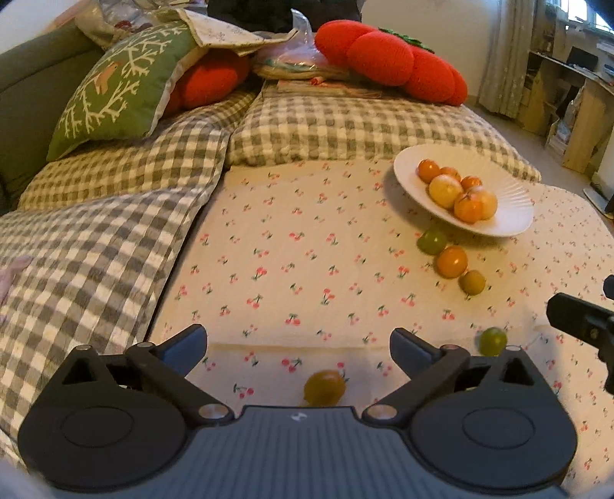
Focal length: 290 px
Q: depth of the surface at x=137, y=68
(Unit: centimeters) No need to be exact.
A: Estimated at 34 cm.
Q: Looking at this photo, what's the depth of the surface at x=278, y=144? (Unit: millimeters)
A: About 418 mm from the camera.
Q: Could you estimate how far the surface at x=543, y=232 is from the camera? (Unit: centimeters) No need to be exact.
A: It's roughly 33 cm from the lens.
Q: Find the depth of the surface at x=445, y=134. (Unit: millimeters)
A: Depth: 410 mm.
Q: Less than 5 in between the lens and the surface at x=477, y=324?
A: No.
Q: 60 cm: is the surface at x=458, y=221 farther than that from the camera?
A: No.
